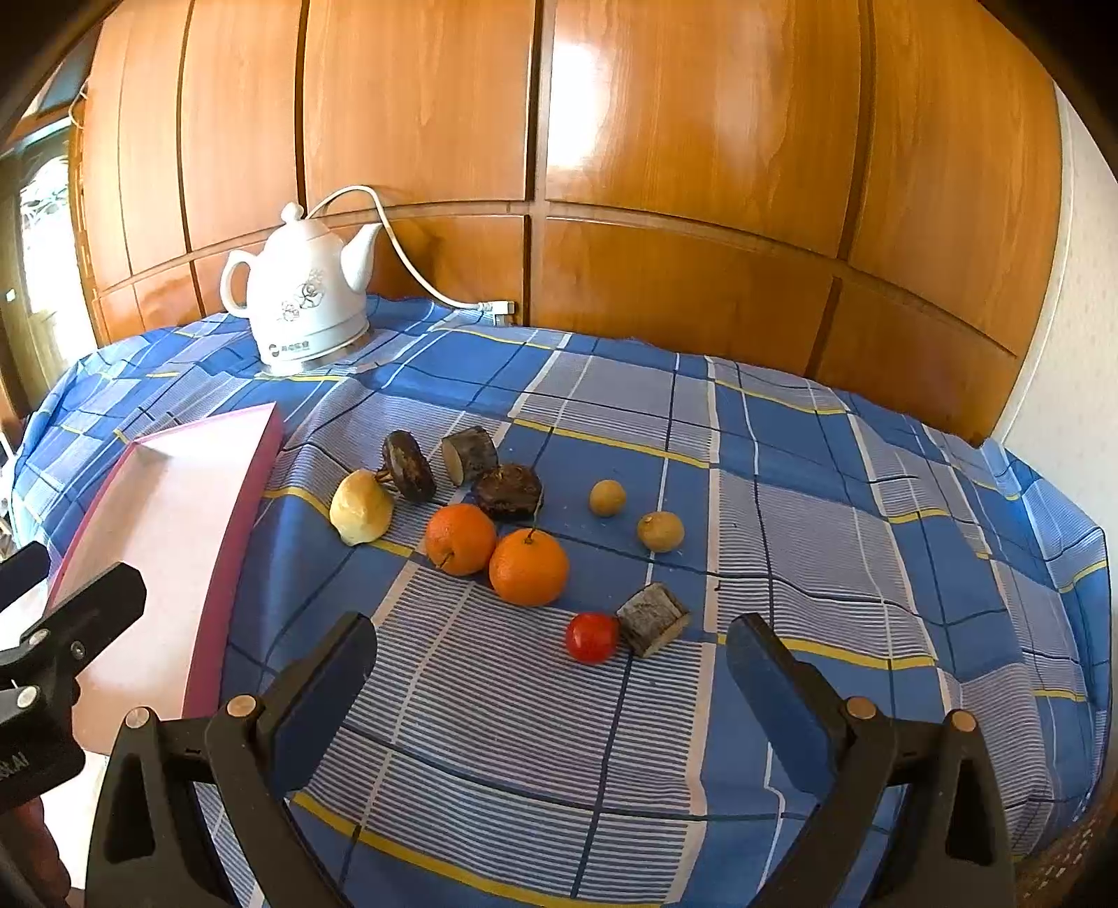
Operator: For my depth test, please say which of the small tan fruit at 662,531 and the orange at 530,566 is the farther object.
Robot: the small tan fruit
